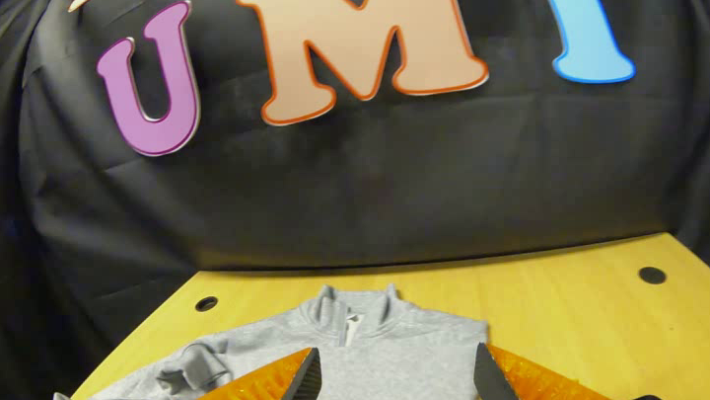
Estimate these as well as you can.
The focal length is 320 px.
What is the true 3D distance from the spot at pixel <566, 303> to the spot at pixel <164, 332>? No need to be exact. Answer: 70 cm
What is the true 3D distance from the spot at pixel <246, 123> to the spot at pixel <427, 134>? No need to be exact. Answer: 31 cm
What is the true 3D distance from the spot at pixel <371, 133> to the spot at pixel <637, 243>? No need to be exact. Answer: 59 cm
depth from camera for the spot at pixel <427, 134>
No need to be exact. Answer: 49 cm
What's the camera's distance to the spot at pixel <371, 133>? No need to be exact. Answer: 50 cm
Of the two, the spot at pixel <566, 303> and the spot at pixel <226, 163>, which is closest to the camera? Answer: The spot at pixel <566, 303>
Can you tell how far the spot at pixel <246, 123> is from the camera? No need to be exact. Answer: 51 cm
